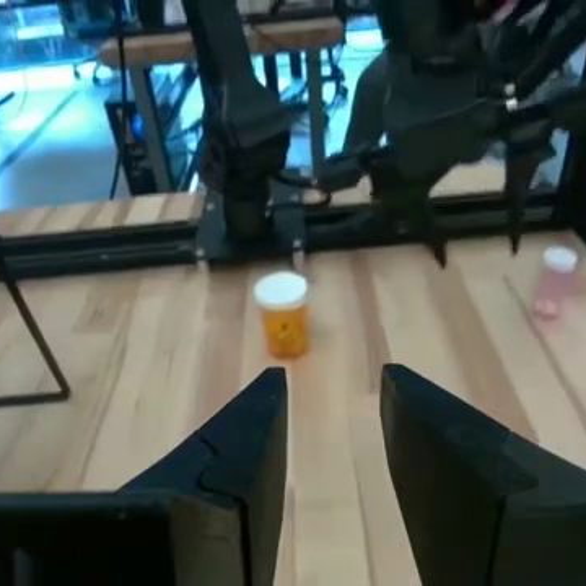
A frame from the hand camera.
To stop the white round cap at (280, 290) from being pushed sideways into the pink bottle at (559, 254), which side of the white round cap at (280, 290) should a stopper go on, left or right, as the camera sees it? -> right
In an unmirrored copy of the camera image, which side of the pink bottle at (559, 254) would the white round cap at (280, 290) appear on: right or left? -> left
